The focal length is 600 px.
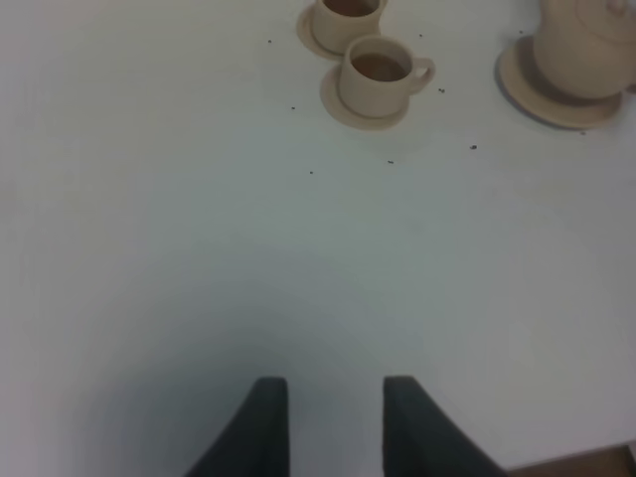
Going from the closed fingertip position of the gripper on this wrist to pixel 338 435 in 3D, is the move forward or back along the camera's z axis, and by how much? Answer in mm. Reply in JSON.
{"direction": "forward", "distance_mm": 208}

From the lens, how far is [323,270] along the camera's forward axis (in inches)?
15.07

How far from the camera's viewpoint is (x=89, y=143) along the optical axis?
0.413 meters

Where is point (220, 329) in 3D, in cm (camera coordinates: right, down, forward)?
(-6.1, 5.1, 35.4)

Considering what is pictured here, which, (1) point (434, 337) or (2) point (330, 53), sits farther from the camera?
(2) point (330, 53)

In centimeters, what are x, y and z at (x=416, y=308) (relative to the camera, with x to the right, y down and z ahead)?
(5.8, 4.1, 37.7)

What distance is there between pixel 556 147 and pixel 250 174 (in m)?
0.234

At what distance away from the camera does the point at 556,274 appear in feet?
1.326

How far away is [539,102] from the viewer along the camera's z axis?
1.590 feet

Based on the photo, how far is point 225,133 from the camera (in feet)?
1.414

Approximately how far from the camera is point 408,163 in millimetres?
438

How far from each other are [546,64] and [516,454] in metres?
0.296

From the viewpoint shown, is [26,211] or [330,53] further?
[330,53]

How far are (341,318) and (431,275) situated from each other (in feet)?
0.225

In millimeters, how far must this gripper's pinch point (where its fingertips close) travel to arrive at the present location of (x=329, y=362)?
232

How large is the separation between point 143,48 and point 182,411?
0.281 meters

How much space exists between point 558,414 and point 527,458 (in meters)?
0.034

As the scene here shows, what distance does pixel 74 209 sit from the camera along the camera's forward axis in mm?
385

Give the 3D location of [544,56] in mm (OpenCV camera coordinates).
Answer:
(171, -144, 471)

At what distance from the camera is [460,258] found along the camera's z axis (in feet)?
1.315

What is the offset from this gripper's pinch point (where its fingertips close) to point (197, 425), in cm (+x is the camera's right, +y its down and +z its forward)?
(-7.1, 6.9, 20.3)

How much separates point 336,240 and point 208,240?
0.083 meters

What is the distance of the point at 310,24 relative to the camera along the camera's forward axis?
0.500m

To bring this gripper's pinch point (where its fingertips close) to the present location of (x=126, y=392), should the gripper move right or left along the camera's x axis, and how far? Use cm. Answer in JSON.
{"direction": "left", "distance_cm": 11.0}
